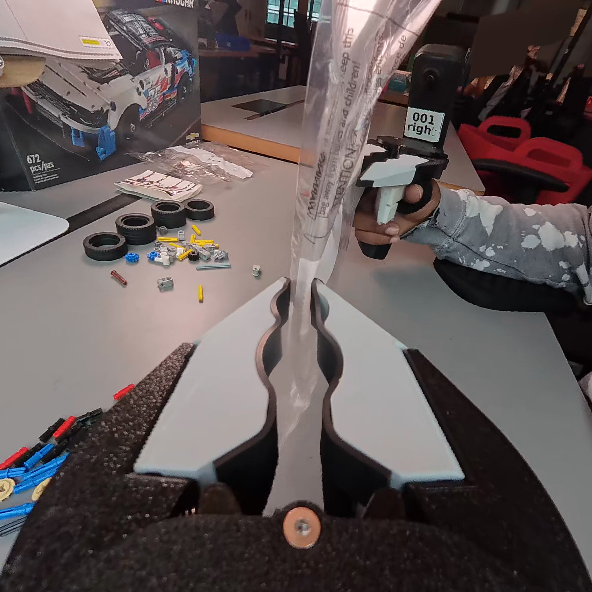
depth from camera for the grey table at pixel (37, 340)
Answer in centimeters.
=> about 26.9 cm
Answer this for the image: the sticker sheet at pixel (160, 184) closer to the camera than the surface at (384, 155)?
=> no
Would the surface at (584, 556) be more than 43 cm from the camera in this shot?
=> no
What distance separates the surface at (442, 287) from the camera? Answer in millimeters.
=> about 422 mm
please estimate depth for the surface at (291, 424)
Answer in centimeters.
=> about 23.8 cm
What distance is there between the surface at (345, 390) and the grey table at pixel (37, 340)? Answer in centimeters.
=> about 29.2 cm
